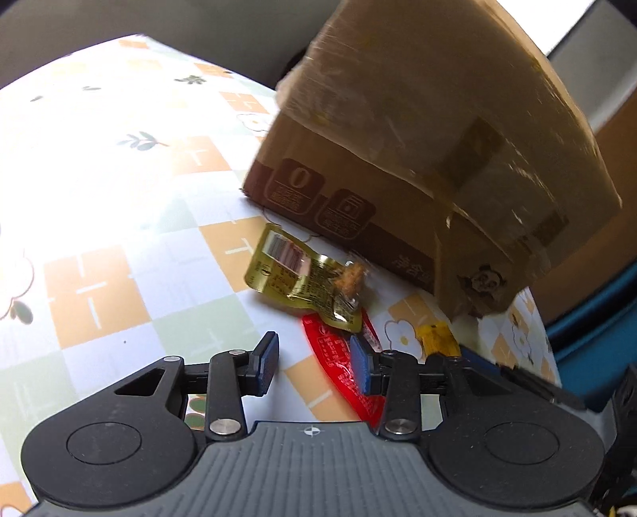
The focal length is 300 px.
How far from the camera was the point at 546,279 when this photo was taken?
23.36 inches

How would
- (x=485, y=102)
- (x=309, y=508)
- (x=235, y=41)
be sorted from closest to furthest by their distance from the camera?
(x=309, y=508), (x=485, y=102), (x=235, y=41)

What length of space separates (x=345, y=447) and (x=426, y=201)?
0.610ft

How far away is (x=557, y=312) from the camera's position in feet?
1.948

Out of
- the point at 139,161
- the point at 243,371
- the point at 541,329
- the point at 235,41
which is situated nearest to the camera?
the point at 243,371

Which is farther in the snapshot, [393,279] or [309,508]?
[393,279]

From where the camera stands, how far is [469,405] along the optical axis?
0.203 ft

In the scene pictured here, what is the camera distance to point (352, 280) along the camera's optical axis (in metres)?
0.204

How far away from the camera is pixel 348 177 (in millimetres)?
198

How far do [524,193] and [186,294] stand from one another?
23.9 cm

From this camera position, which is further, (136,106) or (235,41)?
(235,41)

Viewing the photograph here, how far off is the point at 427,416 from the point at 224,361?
0.153m

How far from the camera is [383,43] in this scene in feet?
0.414

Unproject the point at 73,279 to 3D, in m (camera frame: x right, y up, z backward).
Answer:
(-0.132, -0.007, -0.119)

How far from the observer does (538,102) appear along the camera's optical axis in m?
0.124

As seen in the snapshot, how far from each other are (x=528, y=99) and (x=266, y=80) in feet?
4.577

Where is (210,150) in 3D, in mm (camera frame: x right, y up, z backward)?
(-96, 103, -237)

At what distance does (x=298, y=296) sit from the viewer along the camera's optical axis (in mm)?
184

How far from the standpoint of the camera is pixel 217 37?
827 millimetres

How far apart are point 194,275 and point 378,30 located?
6.99 inches

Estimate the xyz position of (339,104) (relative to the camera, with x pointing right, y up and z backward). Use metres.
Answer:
(0.013, 0.098, -0.158)

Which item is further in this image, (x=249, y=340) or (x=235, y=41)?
(x=235, y=41)

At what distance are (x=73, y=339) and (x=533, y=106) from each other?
29.1 centimetres
